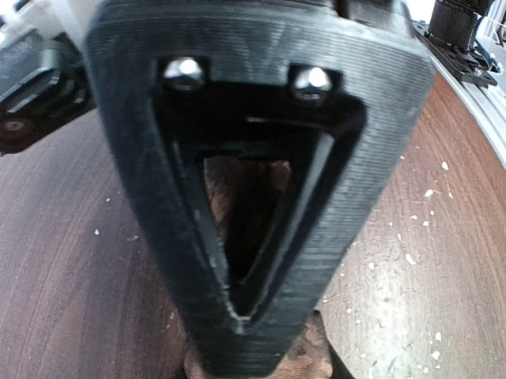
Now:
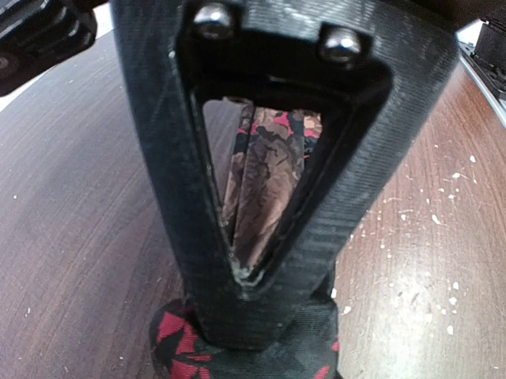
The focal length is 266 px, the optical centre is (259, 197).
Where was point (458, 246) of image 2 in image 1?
[438, 287]
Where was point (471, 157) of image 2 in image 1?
[443, 164]
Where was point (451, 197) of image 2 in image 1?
[426, 223]
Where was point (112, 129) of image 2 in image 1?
[34, 187]
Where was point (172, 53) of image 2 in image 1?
moved
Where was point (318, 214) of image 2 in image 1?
moved
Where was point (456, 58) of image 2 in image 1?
moved
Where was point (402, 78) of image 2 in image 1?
moved
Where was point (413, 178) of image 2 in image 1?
[379, 209]
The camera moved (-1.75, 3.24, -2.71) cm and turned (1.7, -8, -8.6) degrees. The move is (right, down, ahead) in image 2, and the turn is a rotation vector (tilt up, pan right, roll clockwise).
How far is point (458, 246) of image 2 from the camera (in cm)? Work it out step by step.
Match in image 1: (438, 287)
Lens distortion: too large to triangulate
Depth by eye: about 11.5 cm
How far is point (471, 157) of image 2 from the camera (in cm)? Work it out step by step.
Match in image 1: (443, 164)
Lens distortion: too large to triangulate
Depth by eye: about 15.6 cm
